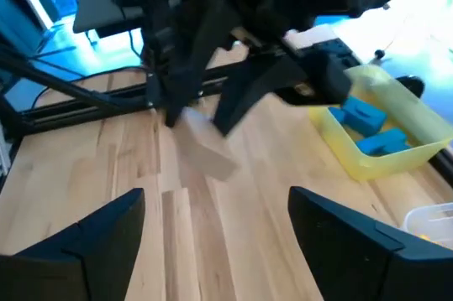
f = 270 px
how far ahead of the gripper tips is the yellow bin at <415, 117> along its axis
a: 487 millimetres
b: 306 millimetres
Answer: b
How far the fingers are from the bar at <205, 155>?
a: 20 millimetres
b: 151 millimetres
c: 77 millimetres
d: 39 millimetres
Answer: c
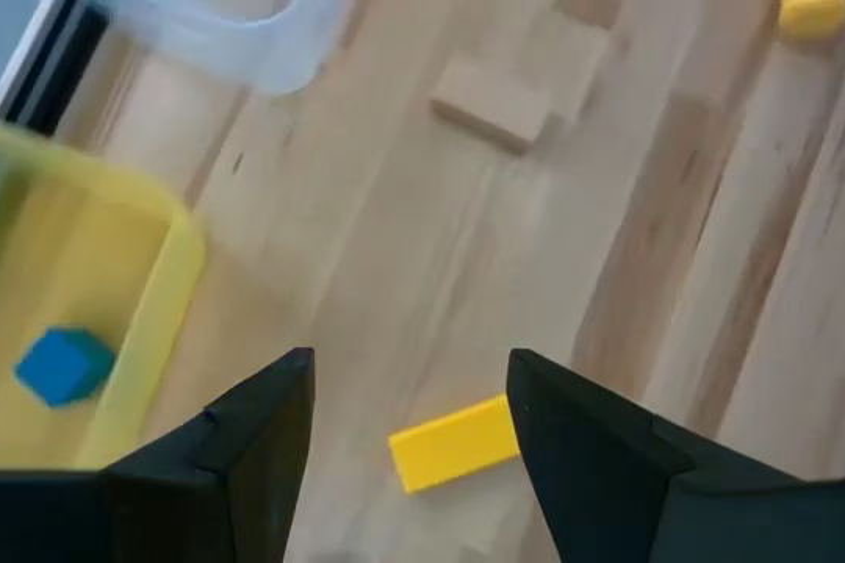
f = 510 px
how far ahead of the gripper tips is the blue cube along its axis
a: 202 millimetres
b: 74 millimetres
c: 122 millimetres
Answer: c
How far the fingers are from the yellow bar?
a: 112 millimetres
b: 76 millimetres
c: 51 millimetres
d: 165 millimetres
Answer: d
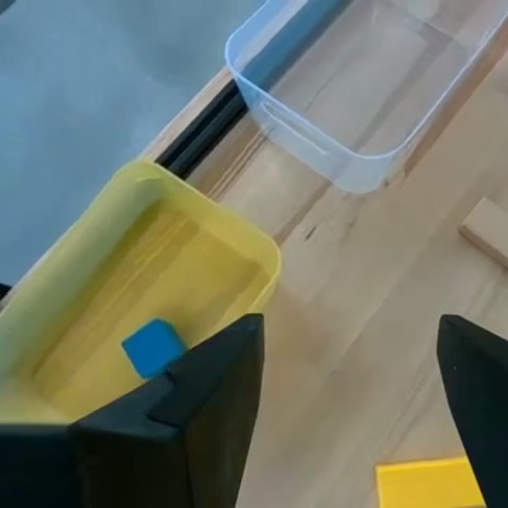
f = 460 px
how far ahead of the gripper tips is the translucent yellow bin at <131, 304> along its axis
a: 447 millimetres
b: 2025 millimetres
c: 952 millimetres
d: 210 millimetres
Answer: d
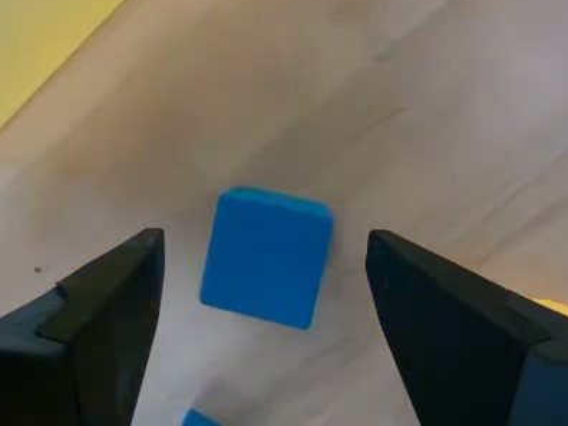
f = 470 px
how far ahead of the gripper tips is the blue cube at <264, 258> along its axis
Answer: 17 millimetres
